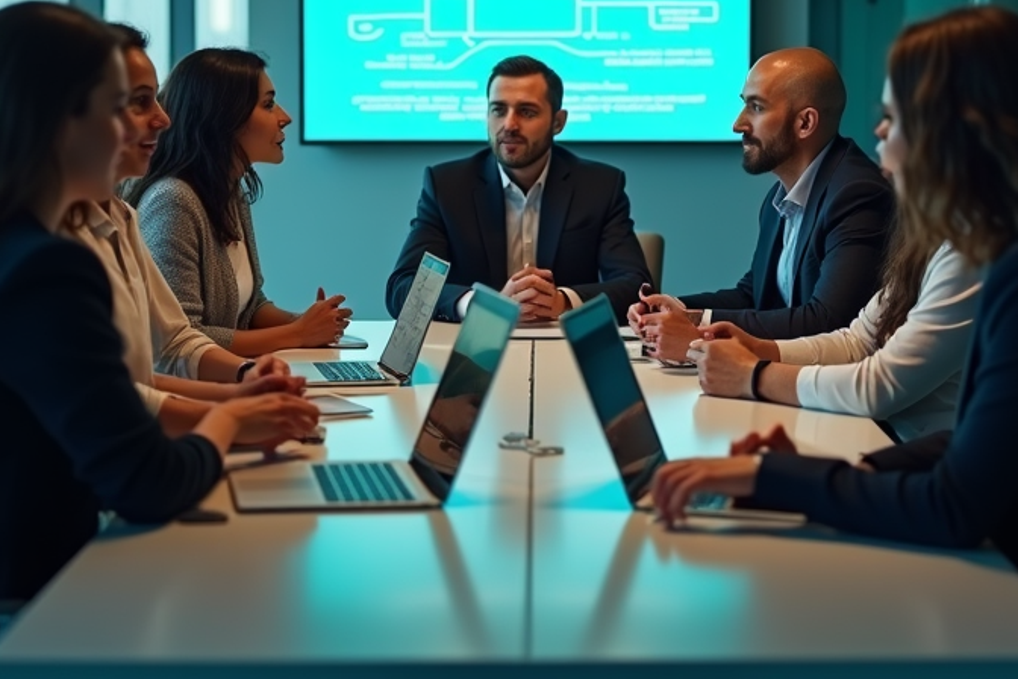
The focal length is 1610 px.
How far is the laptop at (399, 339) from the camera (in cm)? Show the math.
Opposite edges: (307, 384), (449, 269)
Actual size ~ 38.6 cm
Size in the image = sqrt((449 - 307)**2 + (384 - 269)**2) = 183 px
Distance from the camera = focal length * actual size / size in the image = 1610 * 38.6 / 183 = 339.6 cm
